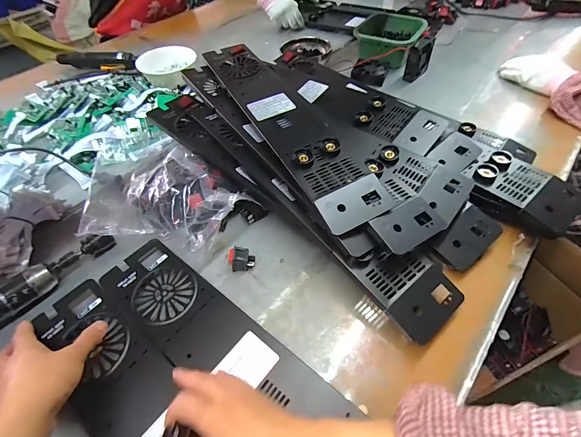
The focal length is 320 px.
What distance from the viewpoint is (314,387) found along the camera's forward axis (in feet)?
1.154

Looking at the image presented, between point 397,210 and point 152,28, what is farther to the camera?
point 152,28

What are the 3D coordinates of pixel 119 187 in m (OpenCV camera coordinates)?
(-0.292, -0.052, 0.544)

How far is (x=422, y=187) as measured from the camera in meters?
0.458

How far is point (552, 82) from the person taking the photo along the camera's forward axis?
689mm

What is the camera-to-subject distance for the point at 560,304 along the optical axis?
0.870 meters

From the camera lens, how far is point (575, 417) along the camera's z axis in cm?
22.5

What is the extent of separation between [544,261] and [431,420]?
870 millimetres

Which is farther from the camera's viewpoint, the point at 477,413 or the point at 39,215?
the point at 39,215

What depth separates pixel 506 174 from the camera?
1.612ft

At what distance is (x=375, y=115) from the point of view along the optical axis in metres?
0.562

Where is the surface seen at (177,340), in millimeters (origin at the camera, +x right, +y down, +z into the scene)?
(-137, 148, 386)

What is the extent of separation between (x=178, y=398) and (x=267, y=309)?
15.5 centimetres

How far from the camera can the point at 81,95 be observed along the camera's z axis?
0.684 metres

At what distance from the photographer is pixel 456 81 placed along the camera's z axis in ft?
2.567

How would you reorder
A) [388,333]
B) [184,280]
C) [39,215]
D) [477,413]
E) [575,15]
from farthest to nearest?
[575,15] → [39,215] → [184,280] → [388,333] → [477,413]

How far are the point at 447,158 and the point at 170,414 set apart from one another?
0.500m

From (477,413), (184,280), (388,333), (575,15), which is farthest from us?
(575,15)

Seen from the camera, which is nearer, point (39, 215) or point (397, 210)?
point (397, 210)

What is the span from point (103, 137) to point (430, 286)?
625mm

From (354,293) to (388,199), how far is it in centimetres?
13.4

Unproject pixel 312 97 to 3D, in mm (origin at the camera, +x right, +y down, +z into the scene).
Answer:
(43, -241, 635)

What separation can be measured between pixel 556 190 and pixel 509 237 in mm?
94
